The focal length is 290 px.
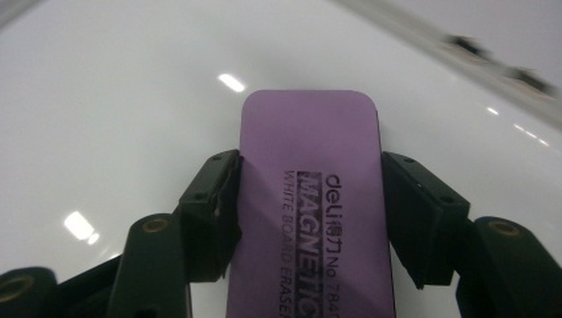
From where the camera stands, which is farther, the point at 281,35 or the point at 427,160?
the point at 281,35

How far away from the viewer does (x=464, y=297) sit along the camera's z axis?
65 mm

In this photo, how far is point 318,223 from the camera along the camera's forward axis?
0.082 metres

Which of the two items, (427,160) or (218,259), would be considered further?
(427,160)

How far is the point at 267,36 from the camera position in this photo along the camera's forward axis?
0.501 ft

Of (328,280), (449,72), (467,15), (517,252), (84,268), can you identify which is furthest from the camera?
(467,15)

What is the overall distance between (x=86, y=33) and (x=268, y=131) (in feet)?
0.445

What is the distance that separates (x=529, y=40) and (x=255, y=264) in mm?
192

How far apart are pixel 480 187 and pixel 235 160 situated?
0.109 metres

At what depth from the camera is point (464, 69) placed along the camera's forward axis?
0.143 metres

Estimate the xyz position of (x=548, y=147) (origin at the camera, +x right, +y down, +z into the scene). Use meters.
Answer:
(0.122, -0.005, 0.130)

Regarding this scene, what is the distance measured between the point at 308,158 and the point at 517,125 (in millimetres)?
114

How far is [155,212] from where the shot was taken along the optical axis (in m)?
0.124

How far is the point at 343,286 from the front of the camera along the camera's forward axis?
0.077 meters

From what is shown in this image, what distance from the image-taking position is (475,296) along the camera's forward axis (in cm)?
6.1

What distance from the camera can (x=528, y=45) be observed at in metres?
0.159

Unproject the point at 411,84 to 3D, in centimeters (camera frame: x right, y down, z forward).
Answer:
(6.5, -3.7, 14.2)

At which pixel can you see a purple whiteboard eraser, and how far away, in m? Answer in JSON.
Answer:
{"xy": [312, 199], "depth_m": 0.084}
